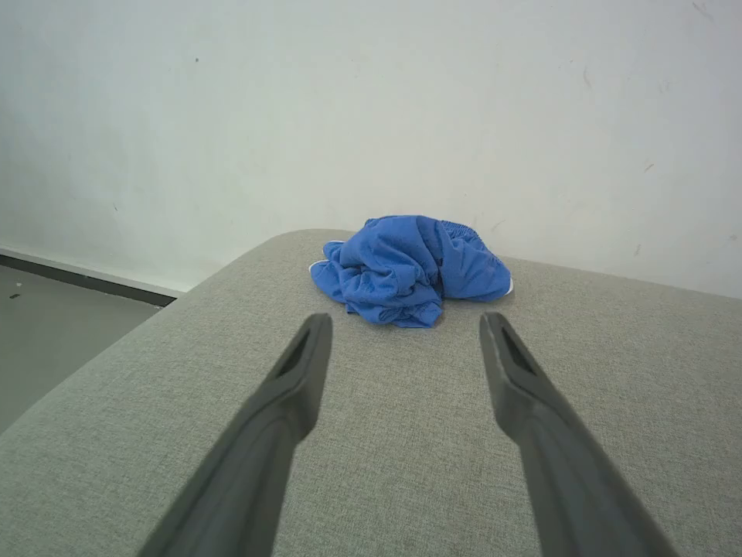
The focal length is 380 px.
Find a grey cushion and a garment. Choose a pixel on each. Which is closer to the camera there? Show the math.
Grey cushion: at (740, 397), depth ≈ 28.8 cm
Garment: at (416, 260), depth ≈ 33.2 cm
Comparison: 28.8 < 33.2
Closer: grey cushion
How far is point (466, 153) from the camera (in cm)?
60.8
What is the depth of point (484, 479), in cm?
23.2
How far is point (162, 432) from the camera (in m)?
0.261
